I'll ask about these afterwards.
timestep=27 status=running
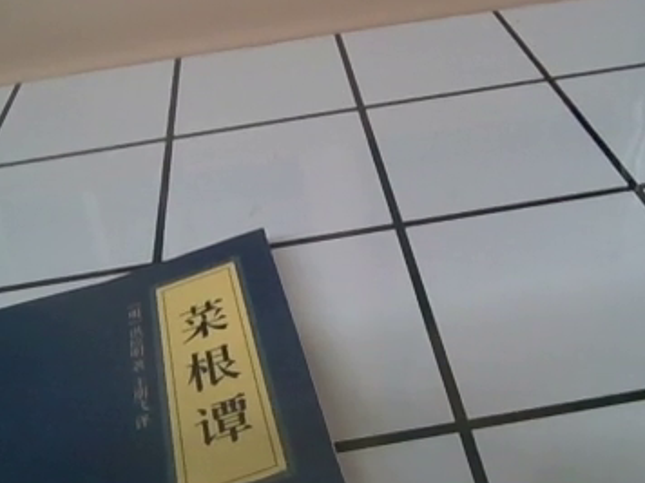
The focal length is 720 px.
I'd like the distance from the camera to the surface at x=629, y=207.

About 11.3 inches.

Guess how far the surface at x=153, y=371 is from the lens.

About 9.2 inches.

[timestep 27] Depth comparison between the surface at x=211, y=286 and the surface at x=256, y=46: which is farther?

The surface at x=256, y=46.

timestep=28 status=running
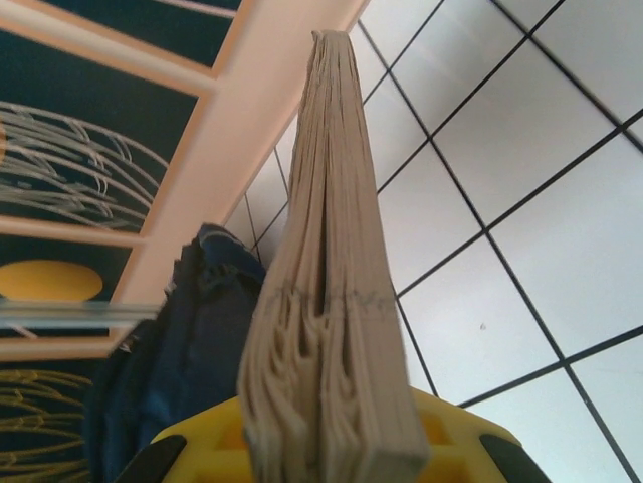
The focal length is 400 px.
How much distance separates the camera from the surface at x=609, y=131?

About 9.1 inches.

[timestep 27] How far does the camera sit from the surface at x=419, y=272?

About 10.6 inches.

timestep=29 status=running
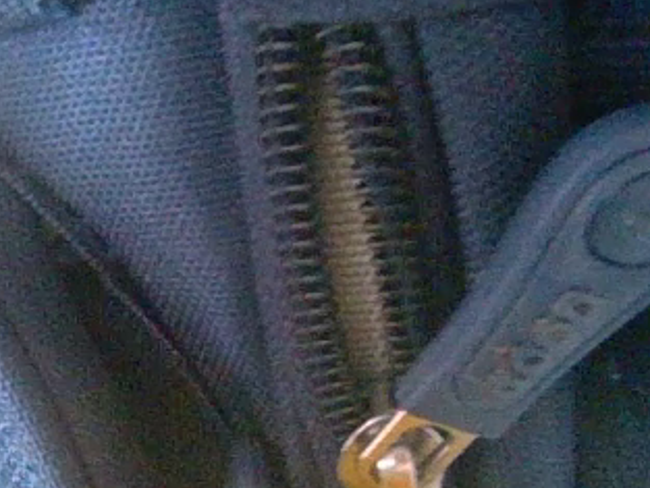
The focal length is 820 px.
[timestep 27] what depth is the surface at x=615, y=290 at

About 9.9 inches.

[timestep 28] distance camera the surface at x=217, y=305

About 18.3 inches.

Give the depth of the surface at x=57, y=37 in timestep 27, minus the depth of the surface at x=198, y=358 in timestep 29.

14.6 inches.

